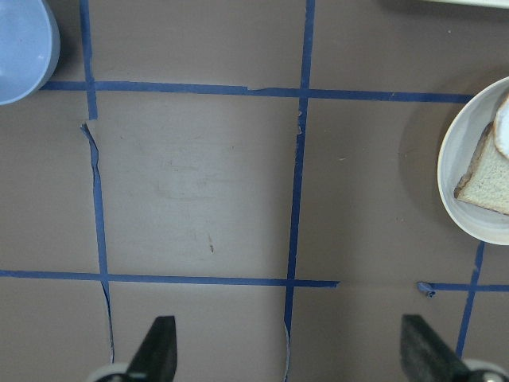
(1) Estimate the straight-line distance from the gripper tips to the plate at (488, 226).
Solution: 39.5 cm
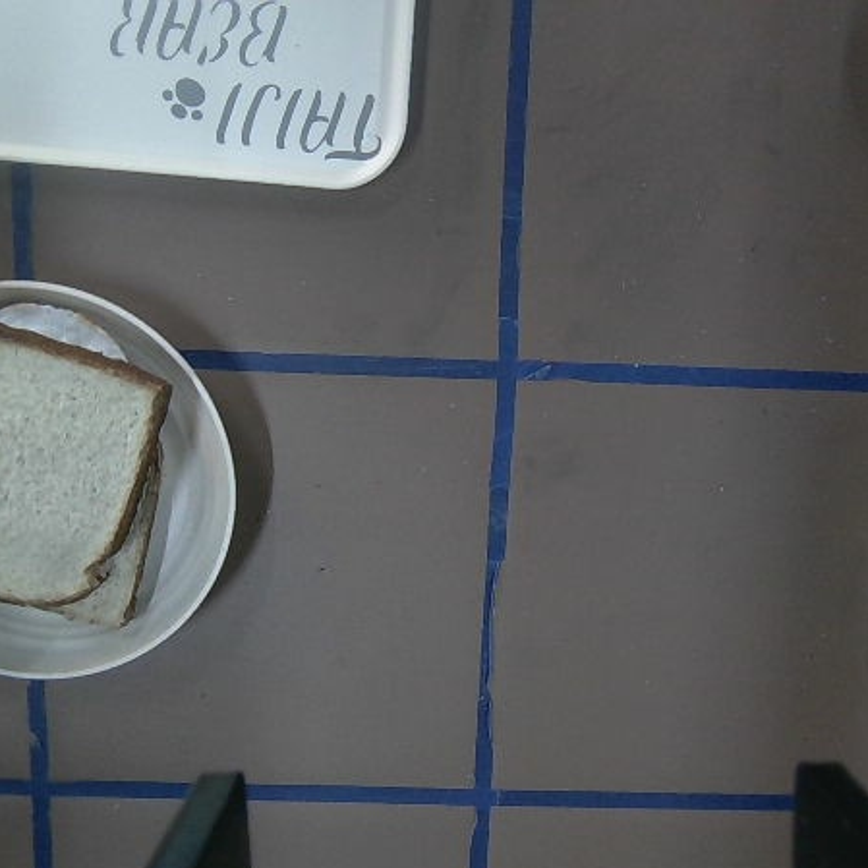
(2) Estimate the straight-line distance from the gripper tips to the plate at (4, 638).
Solution: 39.5 cm
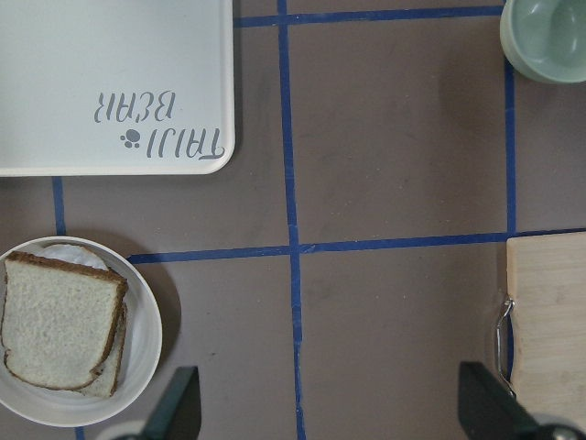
(3) Estimate the straight-line distance from the gripper tips to the plate at (56, 408).
Solution: 42.3 cm
